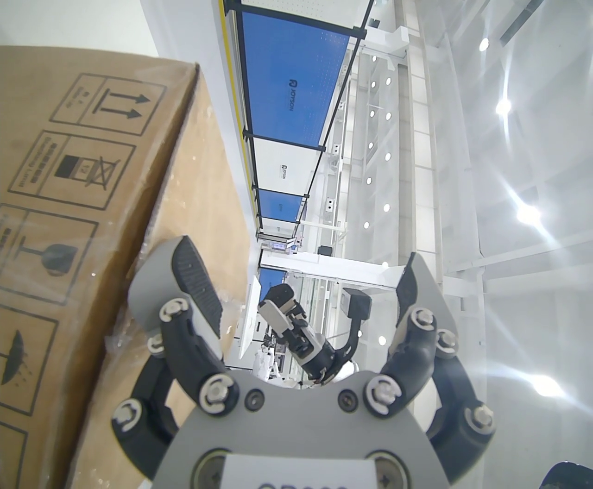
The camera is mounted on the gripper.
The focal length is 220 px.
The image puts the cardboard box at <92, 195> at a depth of 0.08 meters.
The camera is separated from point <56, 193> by 0.08 meters.
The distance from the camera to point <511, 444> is 2.65 meters.
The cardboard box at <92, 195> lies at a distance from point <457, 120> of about 5.79 meters.
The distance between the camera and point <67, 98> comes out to 0.09 meters.
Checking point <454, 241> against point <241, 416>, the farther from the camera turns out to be point <454, 241>.
